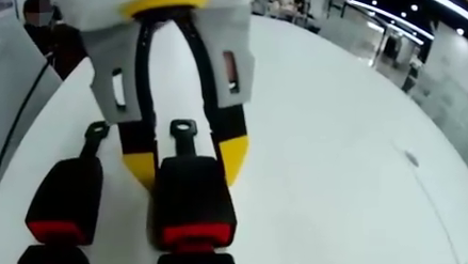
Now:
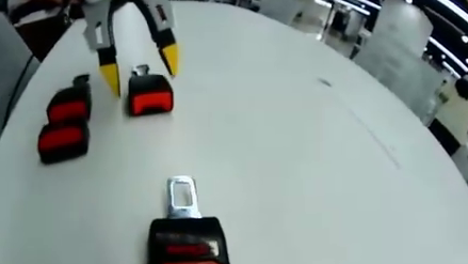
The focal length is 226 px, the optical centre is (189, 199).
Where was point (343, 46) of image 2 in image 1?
[394, 74]
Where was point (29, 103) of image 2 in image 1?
[25, 163]
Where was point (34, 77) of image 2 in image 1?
[45, 111]
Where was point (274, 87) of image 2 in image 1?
[364, 177]
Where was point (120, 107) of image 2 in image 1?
[145, 219]
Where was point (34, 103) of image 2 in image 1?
[31, 166]
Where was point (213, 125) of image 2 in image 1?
out of view
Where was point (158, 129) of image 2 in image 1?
out of view
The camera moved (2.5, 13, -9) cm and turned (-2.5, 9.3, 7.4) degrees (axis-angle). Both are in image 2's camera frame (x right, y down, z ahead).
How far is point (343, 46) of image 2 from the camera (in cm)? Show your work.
Same point in image 1: (394, 74)
Lens distortion: too large to triangulate
Depth by eye ≈ 281.9 cm
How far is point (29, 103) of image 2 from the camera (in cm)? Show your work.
Same point in image 1: (25, 163)
Lens distortion: too large to triangulate
Depth by eye ≈ 26.7 cm
